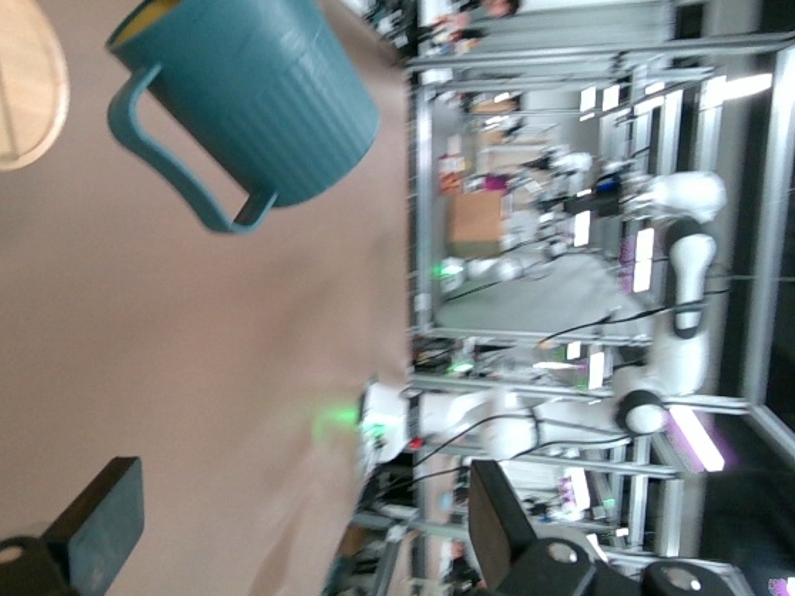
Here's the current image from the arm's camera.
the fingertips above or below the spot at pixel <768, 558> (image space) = Above.
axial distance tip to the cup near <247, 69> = 5.7 cm.
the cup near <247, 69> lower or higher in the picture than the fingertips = Higher.
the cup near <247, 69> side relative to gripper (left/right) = Left.
